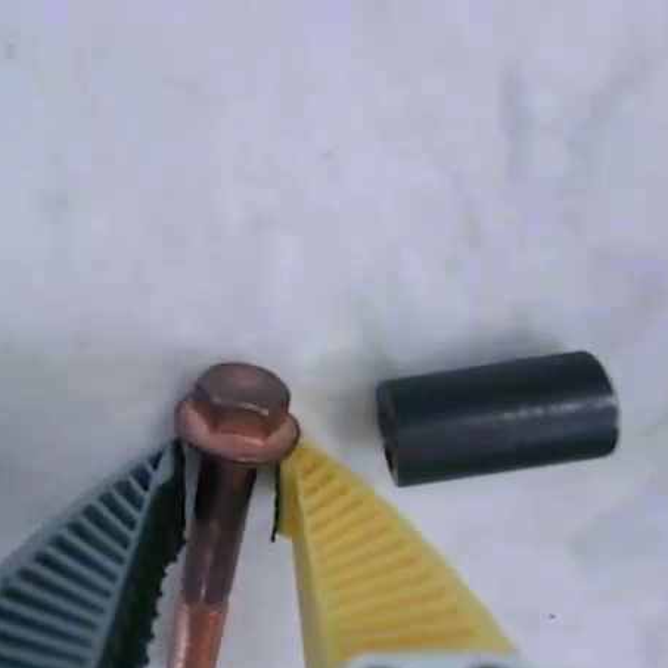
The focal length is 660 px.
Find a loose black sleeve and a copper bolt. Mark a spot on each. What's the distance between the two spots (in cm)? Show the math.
Loose black sleeve: pixel (497, 418), depth ≈ 10.5 cm
Copper bolt: pixel (216, 516), depth ≈ 11.6 cm
Gap across the image ≈ 4.8 cm
Depth gap = 11.6 - 10.5 = 1.1 cm
Straight-line distance = √(gap across the image² + depth gap²) = √(4.8² + 1.1²) = 4.9 cm
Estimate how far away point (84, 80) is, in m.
0.101
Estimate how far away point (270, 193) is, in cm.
10.7
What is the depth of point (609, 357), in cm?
11.7
